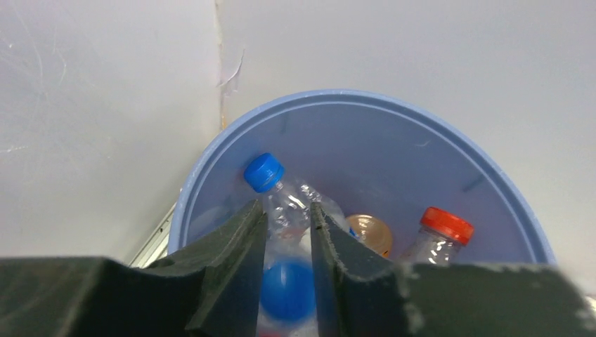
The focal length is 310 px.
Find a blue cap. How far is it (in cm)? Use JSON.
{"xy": [263, 172], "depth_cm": 23.6}
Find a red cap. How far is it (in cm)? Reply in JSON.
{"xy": [439, 220], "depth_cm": 25.1}
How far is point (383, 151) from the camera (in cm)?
27.9
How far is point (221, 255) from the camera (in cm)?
7.9
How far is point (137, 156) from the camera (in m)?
0.338
